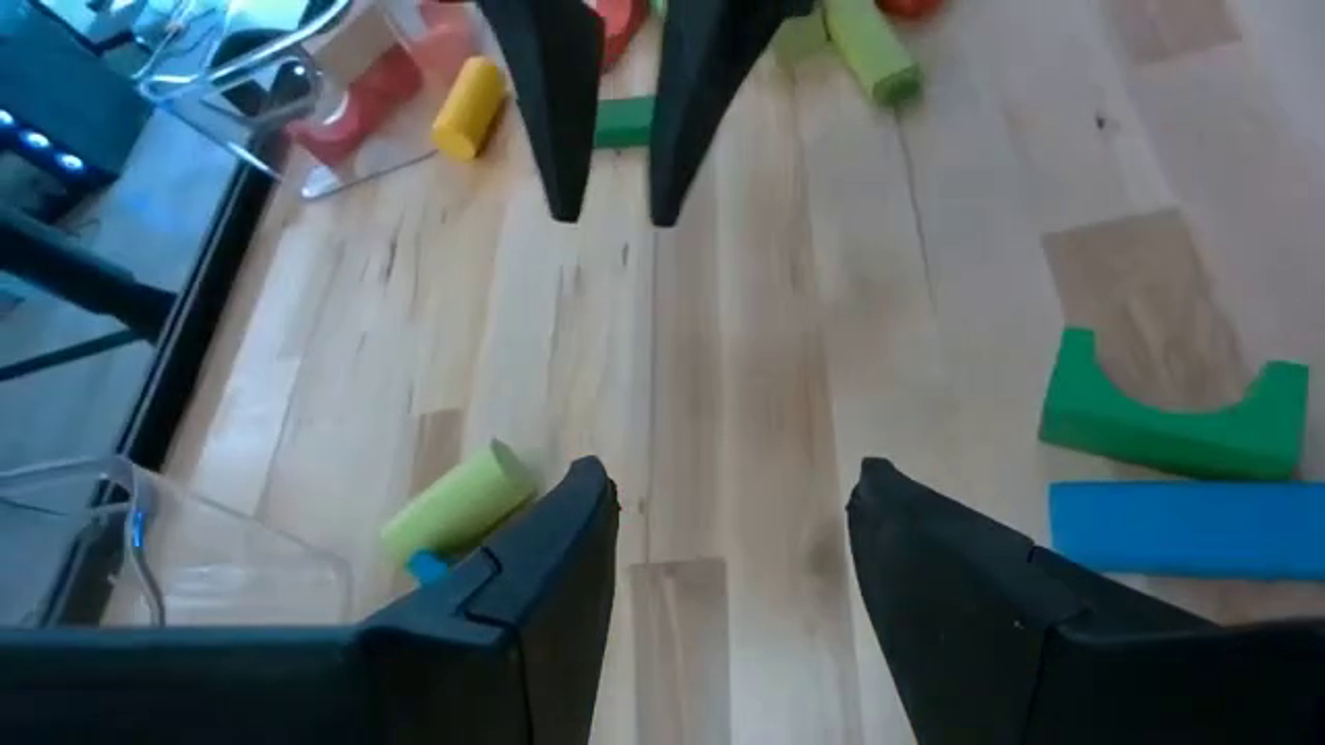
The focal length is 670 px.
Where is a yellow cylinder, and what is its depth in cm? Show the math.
Position in the image: (477, 96)
Opposite edges: (448, 154), (493, 63)
Size in pixels = √((493 − 448)² + (154 − 63)²) = 102 px
Actual size ≈ 6.7 cm
Distance from the camera = focal length × actual size / size in pixels = 670 × 6.7 / 102 = 44.0 cm
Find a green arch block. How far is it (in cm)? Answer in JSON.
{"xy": [1234, 441], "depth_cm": 18.1}
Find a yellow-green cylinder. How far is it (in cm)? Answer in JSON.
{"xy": [481, 489], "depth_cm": 27.6}
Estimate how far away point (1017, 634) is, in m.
0.061
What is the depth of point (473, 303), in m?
0.367
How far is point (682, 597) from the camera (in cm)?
25.0
